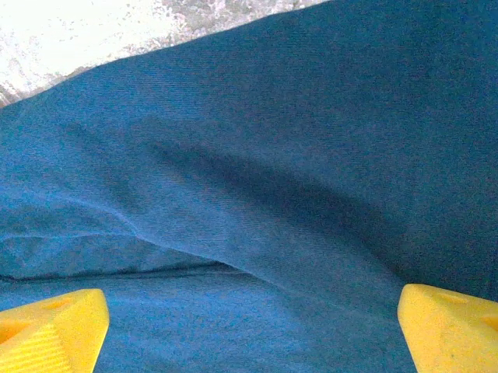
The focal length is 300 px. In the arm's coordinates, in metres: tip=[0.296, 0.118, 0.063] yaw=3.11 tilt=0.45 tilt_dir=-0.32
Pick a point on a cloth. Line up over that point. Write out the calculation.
Cloth: pixel (233, 233)
Where the gripper would land: (288, 250)
Offset right in the picture ~ -0.024 m
Offset up in the picture ~ 0.003 m
Picture right, in the arm's axes = (cos(yaw), sin(yaw)) = (cos(3.11), sin(3.11)) = (-1.000, 0.032)
Picture up, in the arm's axes = (-sin(yaw), cos(yaw)) = (-0.032, -1.000)
Move = offset right * picture right + offset up * picture up = -0.024 * (-1.000, 0.032) + 0.003 * (-0.032, -1.000) = (0.024, -0.004) m
Target = tip + move = (0.296, 0.118) + (0.024, -0.004) = (0.320, 0.114) m
Length of the move = sqrt(0.024**2 + (-0.004)**2) = 0.024 m
Already lined up (within 0.02 m)? 0.024 >= 0.02, so no
